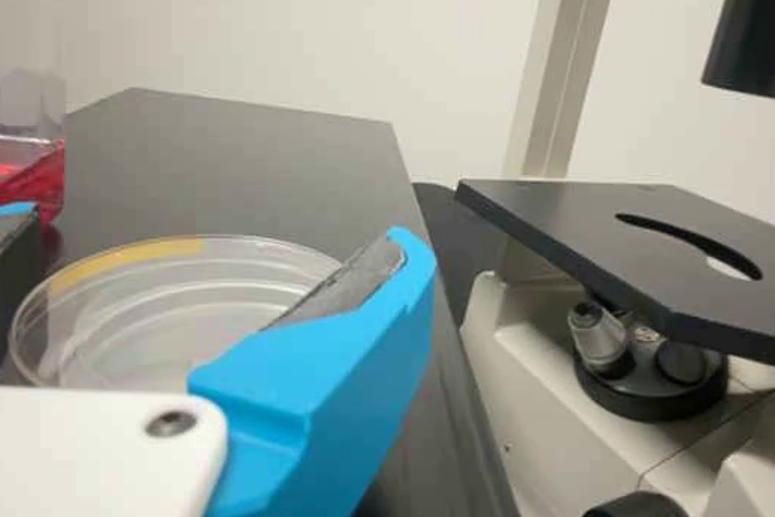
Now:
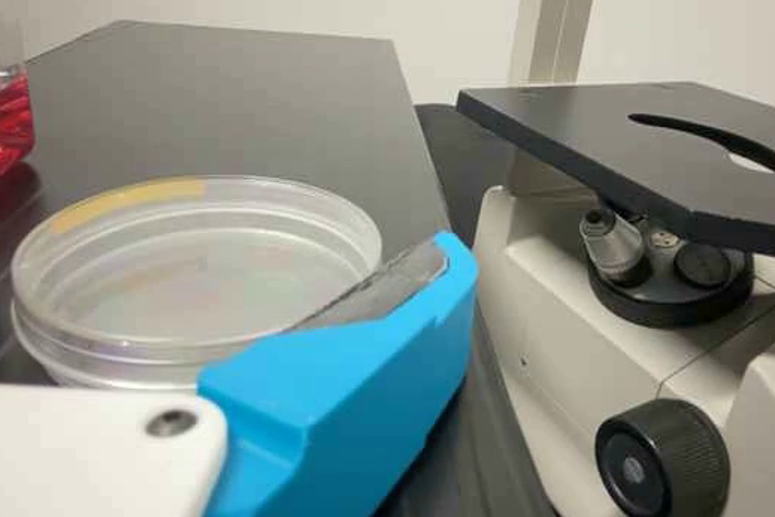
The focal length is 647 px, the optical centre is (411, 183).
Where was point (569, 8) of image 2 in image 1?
[565, 104]
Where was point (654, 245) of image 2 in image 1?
[637, 340]
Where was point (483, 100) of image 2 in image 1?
[479, 190]
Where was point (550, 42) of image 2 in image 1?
[546, 134]
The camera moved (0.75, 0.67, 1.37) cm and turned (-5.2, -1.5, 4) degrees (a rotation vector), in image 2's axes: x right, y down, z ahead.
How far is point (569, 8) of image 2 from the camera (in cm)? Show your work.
Same point in image 1: (565, 104)
Lens distortion: small
With the camera's turn undone = (565, 104) rotated by (5.2, 1.5, -4) degrees = (578, 31)
Disparity in y = 31 - 8 = 23 px
Pixels from centre = 31 - 183 = -152 px
Depth = (focal length × move down - pixels from centre × move ahead) / disparity = (647 × 0.67 - (-152) × 1.37) / 23 = (433.49 - (-208.24)) / 23 = 641.73 / 23 = 27.9 cm
